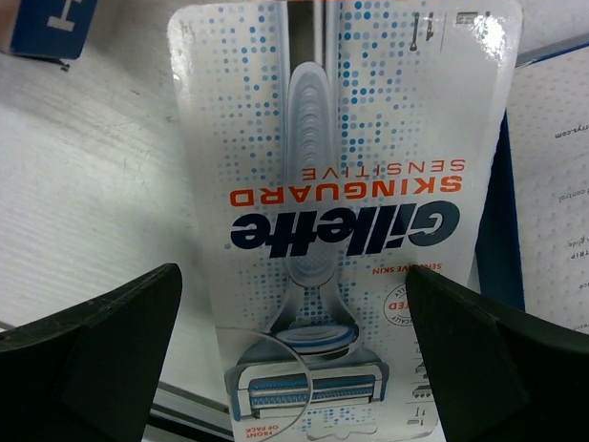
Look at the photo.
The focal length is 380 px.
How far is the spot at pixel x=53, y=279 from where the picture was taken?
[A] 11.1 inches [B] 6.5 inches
B
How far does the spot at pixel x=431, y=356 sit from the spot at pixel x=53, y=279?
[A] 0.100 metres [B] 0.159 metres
B
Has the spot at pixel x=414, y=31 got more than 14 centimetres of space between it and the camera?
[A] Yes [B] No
B
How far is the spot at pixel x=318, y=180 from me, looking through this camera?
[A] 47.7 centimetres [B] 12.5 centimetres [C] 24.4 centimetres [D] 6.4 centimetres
B
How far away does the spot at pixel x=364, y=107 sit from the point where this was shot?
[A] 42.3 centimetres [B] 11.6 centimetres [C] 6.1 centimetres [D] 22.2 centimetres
B
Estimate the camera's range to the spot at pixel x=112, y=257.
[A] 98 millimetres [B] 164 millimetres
B
